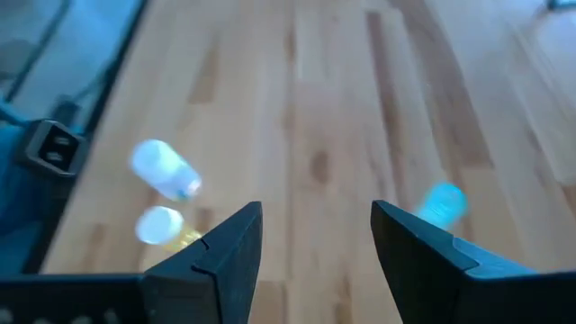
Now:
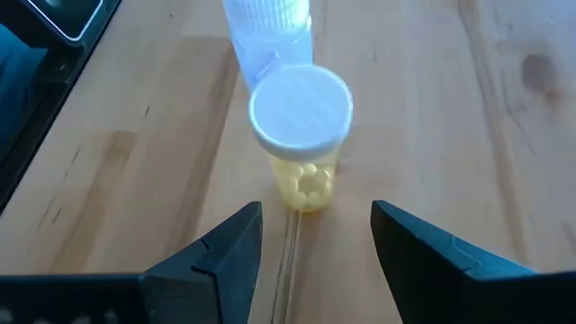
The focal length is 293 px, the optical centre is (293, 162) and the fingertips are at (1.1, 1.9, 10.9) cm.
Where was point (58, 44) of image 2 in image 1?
[56, 177]
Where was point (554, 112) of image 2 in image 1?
[322, 189]
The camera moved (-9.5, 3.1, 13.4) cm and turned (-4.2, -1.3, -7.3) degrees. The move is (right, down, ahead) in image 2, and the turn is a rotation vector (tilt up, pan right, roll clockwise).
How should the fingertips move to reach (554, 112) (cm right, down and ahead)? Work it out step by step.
Match in image 1: (322, 189)
Lens distortion: small
With the camera's turn undone = (322, 189) rotated by (4.2, 1.3, 7.3) degrees = (326, 171)
Shift in x = 326 - 554 = -228 px
Pixels from centre = 326 - 293 = 33 px
Depth = (focal length × move right - pixels from centre × move ahead) / shift = (293 × (-9.5) - 33 × 13.4) / (-228) = (-2783.5 - 442.2) / (-228) = -3225.7 / (-228) = 14.1 cm
Right of the camera = (x - centre x) × depth / focal length = (554 - 293) × 14.1 / 293 = 12.6 cm
Down from the camera = (y - centre y) × depth / focal length = (112 - 162) × 14.1 / 293 = -2.4 cm
Offset = (right, down, depth) - fingertips = (12.6, -2.4, 14.1) - (1.1, 1.9, 10.9) = (11.5, -4.3, 3.2) cm
Would the fingertips close on that exact spot? no
